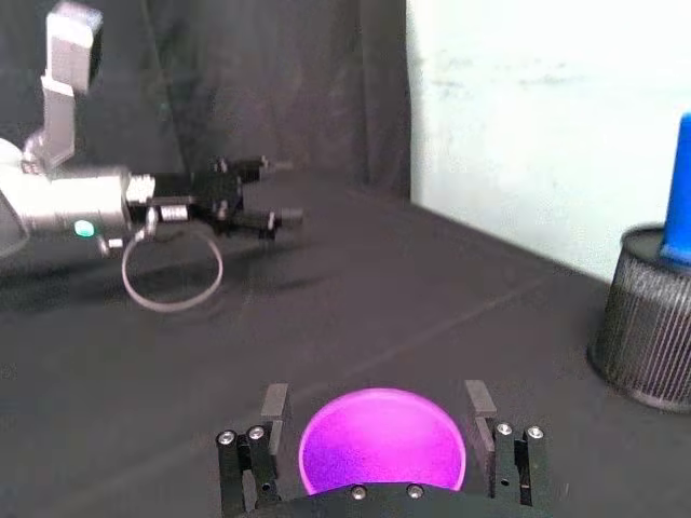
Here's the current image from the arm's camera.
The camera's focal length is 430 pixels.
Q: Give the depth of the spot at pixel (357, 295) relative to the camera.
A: The spot at pixel (357, 295) sits about 43.0 cm away.
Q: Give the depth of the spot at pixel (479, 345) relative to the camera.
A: The spot at pixel (479, 345) sits about 34.8 cm away.
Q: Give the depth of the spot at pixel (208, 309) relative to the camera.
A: The spot at pixel (208, 309) sits about 42.0 cm away.
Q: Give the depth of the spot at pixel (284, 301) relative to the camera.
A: The spot at pixel (284, 301) sits about 42.6 cm away.
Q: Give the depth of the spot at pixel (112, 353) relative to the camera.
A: The spot at pixel (112, 353) sits about 36.3 cm away.
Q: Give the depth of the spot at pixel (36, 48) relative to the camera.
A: The spot at pixel (36, 48) sits about 63.0 cm away.
